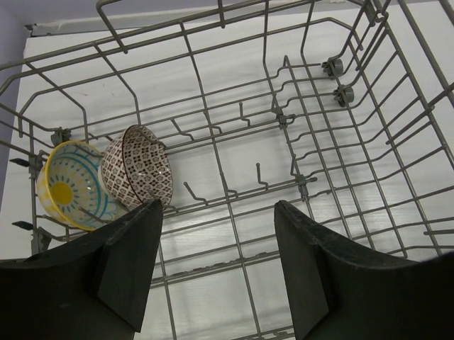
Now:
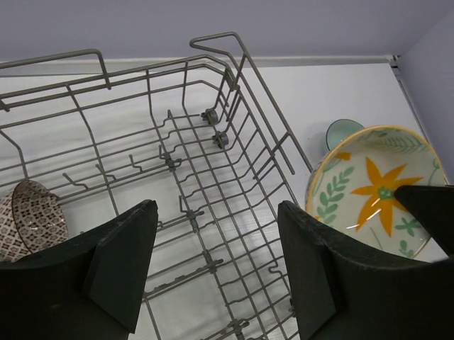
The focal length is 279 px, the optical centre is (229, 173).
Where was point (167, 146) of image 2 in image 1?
[279, 100]
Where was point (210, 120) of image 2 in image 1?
[333, 70]
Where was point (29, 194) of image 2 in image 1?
[140, 140]
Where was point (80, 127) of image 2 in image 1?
[190, 77]
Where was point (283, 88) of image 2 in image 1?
[439, 28]
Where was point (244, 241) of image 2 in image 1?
[364, 219]
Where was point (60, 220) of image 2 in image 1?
[166, 170]
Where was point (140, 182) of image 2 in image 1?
[246, 138]
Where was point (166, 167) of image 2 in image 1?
[276, 123]
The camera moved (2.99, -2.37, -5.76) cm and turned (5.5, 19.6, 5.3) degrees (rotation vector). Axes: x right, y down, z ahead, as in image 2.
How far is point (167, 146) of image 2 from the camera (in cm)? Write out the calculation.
In image 1: (279, 100)
Lens distortion: small
With the camera's turn undone = (279, 100) rotated by (-5.5, -19.6, -5.3) degrees = (177, 128)
Parallax in y = 128 - 146 = -18 px
Pixels from centre = 128 - 173 = -45 px
Depth = (focal length * move down - pixels from centre * move ahead) / parallax = (279 * (-2.37) - (-45) * (-5.76)) / (-18) = (-661.23 - 259.2) / (-18) = -920.43 / (-18) = 51.1 cm
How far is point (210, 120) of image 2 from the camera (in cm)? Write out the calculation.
In image 1: (333, 70)
Lens distortion: small
With the camera's turn undone = (333, 70) rotated by (-5.5, -19.6, -5.3) degrees = (224, 100)
Parallax in y = 100 - 120 = -20 px
Pixels from centre = 100 - 173 = -73 px
Depth = (focal length * move down - pixels from centre * move ahead) / parallax = (279 * (-2.37) - (-73) * (-5.76)) / (-20) = (-661.23 - 420.48) / (-20) = -1081.71 / (-20) = 54.1 cm
